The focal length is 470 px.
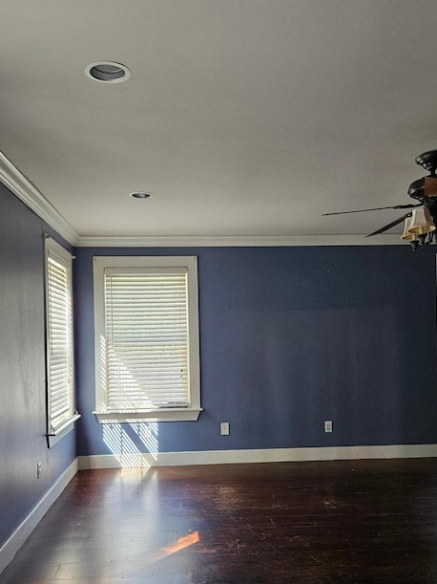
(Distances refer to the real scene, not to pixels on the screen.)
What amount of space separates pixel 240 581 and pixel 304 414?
2844 millimetres

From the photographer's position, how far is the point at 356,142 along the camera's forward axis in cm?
283

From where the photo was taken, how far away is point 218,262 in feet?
17.3

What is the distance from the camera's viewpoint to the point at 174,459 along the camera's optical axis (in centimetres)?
500

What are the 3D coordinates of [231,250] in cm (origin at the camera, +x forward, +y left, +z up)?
(531, -14, 44)

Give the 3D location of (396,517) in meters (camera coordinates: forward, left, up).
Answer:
(3.42, -1.32, -1.68)

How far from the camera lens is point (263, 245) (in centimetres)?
535

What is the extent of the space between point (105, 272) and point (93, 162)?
89.0 inches

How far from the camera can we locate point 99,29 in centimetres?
174

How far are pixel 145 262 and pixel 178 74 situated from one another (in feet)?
10.6

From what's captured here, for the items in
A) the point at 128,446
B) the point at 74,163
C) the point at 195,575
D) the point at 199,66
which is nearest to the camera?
the point at 199,66

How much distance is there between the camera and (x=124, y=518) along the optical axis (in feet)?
11.3

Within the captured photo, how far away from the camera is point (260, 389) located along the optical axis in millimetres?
5180

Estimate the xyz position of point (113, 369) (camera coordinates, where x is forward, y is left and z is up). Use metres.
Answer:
(5.04, 1.14, -0.84)

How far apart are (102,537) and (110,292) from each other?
8.66 feet

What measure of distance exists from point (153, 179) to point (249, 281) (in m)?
2.22

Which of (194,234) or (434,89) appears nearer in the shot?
(434,89)

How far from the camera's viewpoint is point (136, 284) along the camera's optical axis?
5.16m

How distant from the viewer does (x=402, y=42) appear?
188cm

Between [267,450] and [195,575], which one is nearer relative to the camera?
[195,575]

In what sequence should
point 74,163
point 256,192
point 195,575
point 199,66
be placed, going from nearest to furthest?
1. point 199,66
2. point 195,575
3. point 74,163
4. point 256,192

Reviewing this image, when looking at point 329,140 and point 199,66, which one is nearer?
point 199,66

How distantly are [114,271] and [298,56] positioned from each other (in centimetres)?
356
